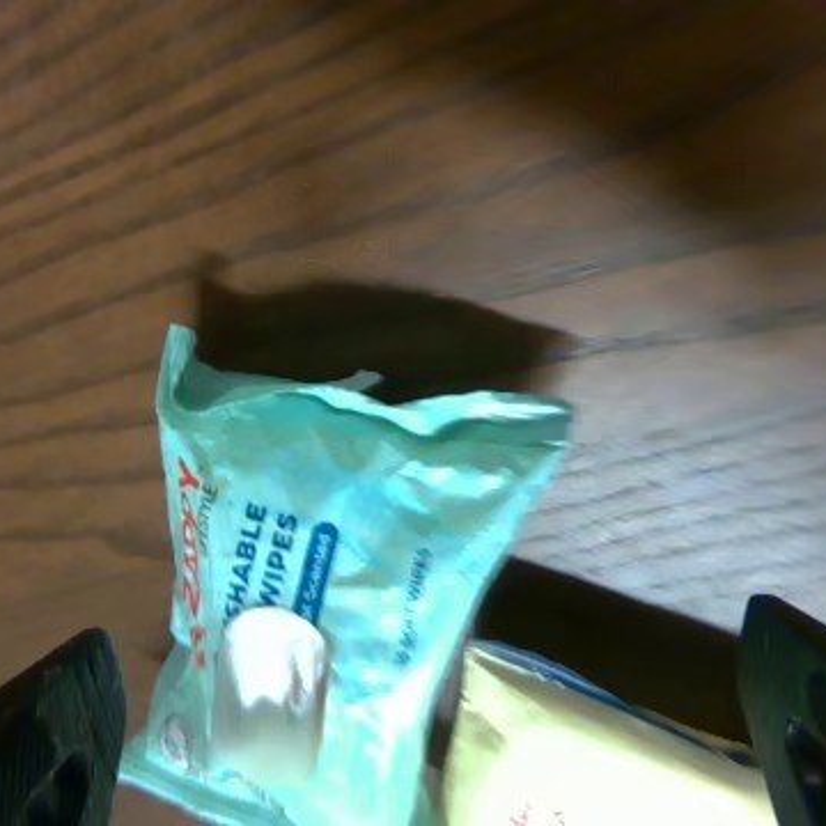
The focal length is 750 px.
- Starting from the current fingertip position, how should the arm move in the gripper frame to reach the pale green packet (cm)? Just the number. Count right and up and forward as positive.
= [-1.0, 0.5, 3.6]
